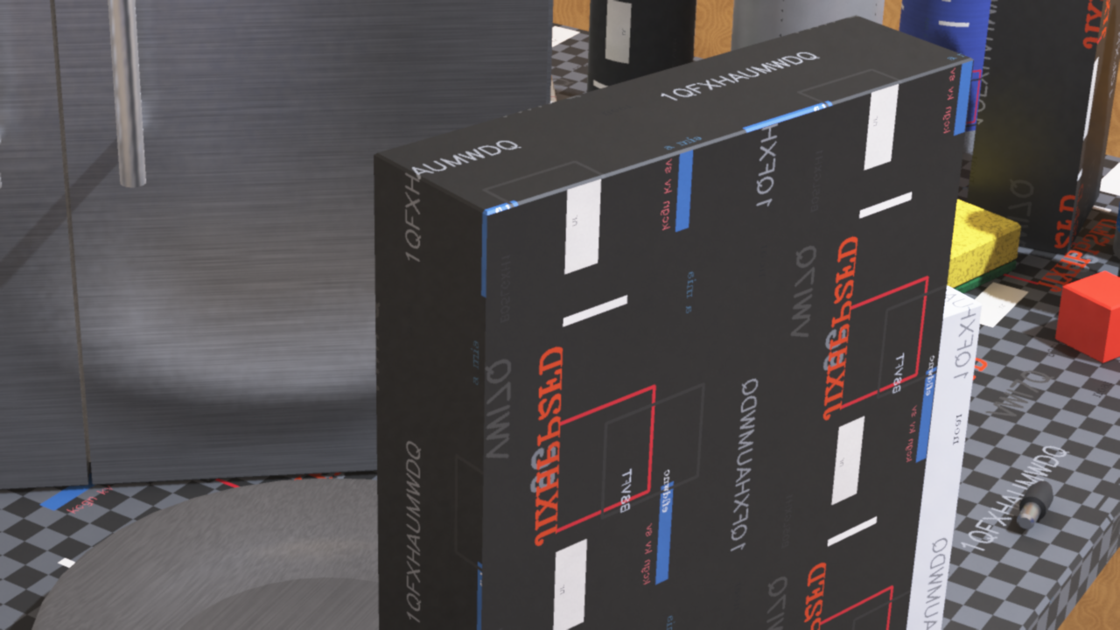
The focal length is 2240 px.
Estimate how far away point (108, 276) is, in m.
1.002
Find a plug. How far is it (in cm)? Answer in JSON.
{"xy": [1034, 504], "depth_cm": 104.3}
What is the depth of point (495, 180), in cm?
66.6
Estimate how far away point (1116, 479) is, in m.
1.085
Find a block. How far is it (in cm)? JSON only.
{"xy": [1091, 317], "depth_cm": 118.8}
